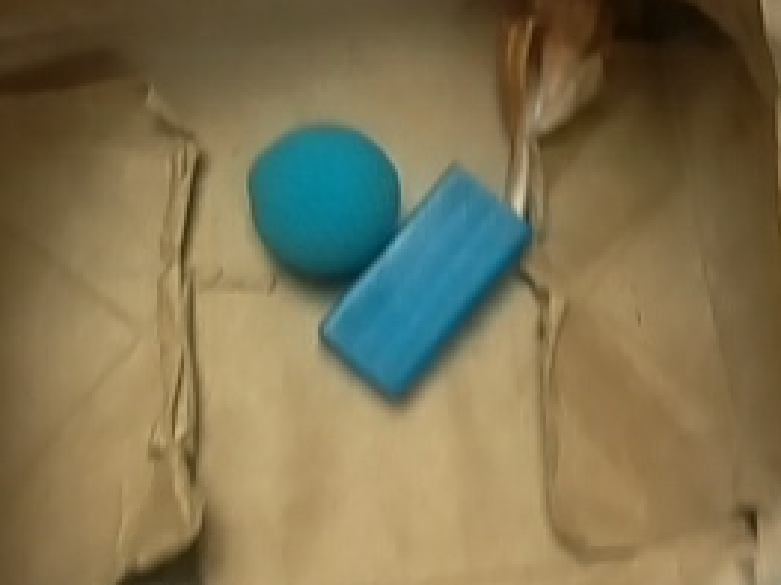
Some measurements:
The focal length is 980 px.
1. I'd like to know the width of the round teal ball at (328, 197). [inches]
1.7 inches.
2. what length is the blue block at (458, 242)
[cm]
6.3 centimetres.
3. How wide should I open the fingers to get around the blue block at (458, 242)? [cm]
3.0 centimetres.
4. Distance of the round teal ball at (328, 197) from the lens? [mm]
268 millimetres.
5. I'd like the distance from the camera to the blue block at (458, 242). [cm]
27.2 centimetres.
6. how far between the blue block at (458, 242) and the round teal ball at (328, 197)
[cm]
3.8 centimetres.
